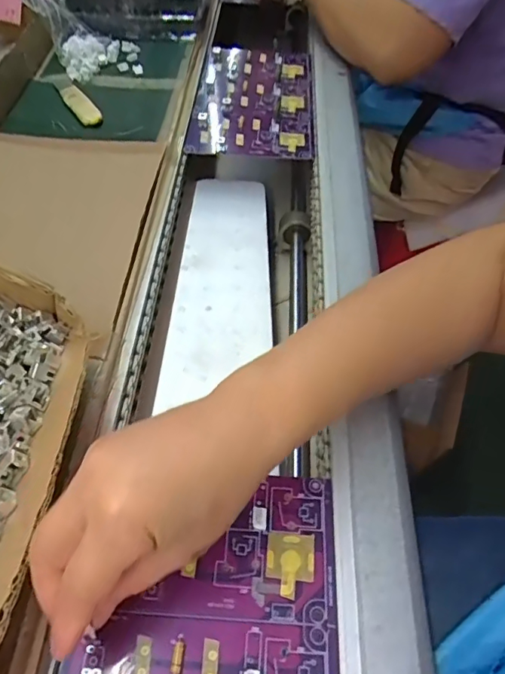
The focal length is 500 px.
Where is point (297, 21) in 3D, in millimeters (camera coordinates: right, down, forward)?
(90, -632, 993)

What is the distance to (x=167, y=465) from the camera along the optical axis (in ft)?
0.709

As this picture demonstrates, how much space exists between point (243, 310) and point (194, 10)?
0.510 m

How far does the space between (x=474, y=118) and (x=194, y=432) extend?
725 millimetres

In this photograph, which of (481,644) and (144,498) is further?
(481,644)

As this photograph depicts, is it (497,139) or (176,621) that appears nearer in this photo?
(176,621)

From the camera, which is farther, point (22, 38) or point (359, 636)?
point (22, 38)

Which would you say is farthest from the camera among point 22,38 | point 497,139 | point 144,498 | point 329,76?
point 497,139

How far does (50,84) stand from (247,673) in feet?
2.183

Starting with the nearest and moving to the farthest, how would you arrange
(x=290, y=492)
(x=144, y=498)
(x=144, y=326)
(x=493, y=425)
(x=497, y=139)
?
(x=144, y=498) → (x=290, y=492) → (x=144, y=326) → (x=497, y=139) → (x=493, y=425)

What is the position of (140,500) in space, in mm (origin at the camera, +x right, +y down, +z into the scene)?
(-46, 67, 203)

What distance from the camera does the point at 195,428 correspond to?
0.778 ft

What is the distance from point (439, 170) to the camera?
0.807 meters

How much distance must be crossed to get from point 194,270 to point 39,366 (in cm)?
22.3

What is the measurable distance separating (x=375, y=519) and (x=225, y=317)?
0.238 meters

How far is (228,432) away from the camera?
0.235 m

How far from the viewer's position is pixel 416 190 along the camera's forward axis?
835 mm

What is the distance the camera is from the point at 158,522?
0.678 ft

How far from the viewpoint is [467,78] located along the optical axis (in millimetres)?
662

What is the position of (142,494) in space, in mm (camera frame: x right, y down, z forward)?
(-45, 65, 205)

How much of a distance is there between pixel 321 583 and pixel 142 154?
1.437ft

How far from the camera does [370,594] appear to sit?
27.3cm

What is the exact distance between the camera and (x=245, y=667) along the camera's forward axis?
0.261m
